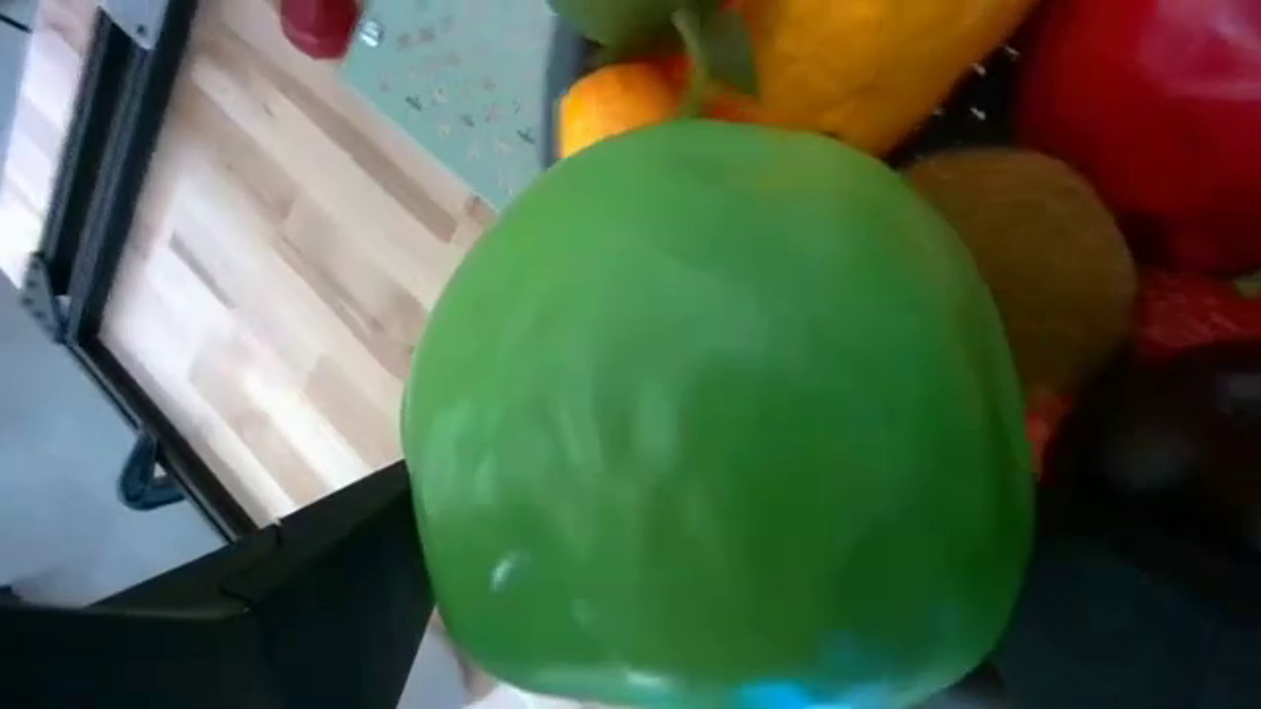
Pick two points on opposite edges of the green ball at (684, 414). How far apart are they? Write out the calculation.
True size ≈ 7.3 cm
Opposite edges: (402, 414), (1023, 414)
Size in pixels = 1023 − 402 = 621 px
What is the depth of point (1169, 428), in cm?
9.0
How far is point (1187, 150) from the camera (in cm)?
9.8
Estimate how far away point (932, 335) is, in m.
0.066
